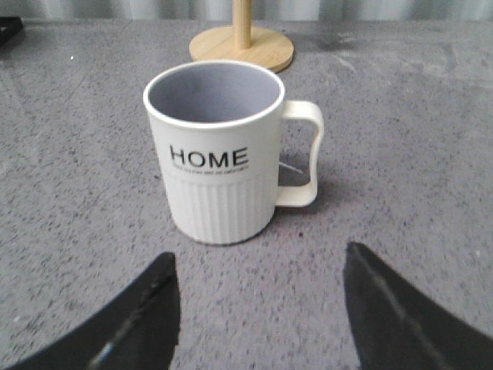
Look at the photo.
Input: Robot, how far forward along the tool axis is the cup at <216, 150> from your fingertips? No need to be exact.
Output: 11 centimeters
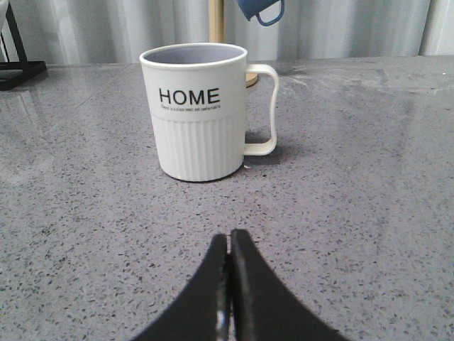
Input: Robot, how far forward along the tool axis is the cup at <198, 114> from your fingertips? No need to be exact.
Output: 16 centimeters
